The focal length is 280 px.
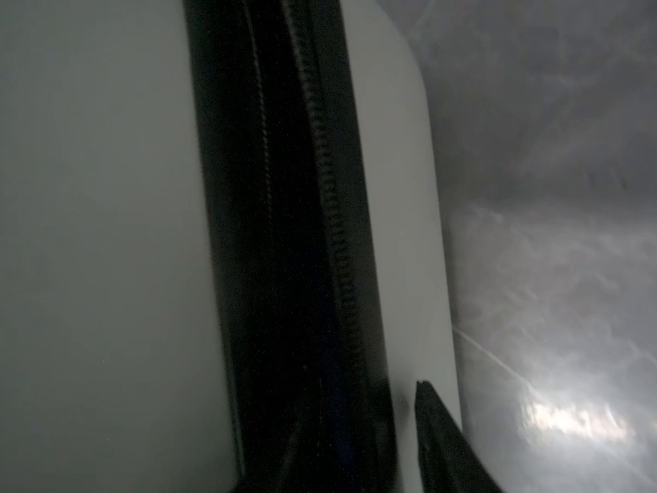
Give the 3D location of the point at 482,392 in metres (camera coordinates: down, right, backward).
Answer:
(0.079, 0.090, -0.153)

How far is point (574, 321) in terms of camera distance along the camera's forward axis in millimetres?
117

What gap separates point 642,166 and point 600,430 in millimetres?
113

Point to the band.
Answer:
[284, 214]

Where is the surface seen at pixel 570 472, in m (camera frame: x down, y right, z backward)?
(0.108, 0.123, -0.128)

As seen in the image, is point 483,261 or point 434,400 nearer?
point 434,400

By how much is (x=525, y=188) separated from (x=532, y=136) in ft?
0.073

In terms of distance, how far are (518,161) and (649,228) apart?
0.181ft

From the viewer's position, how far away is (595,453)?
0.119m

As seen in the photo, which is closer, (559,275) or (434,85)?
(559,275)

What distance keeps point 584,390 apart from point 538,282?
0.052 m

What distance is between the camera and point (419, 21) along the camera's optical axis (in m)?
0.142

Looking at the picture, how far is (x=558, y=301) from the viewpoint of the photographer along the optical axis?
0.120 meters

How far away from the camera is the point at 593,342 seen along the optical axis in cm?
11.3

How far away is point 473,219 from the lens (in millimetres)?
140

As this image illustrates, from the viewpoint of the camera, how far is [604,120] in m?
0.098

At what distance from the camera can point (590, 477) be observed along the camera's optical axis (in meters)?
0.123

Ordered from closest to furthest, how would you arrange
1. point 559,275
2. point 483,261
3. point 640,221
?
point 640,221, point 559,275, point 483,261
